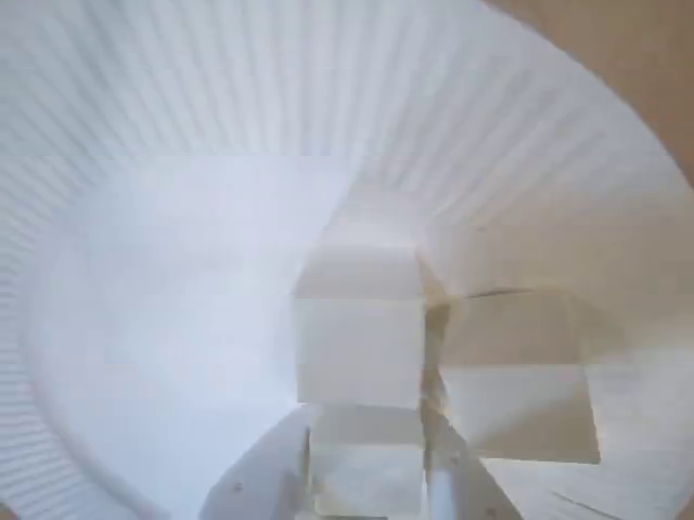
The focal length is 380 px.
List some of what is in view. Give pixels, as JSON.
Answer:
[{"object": "plate", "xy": [162, 216]}]

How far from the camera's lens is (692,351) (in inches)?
3.86
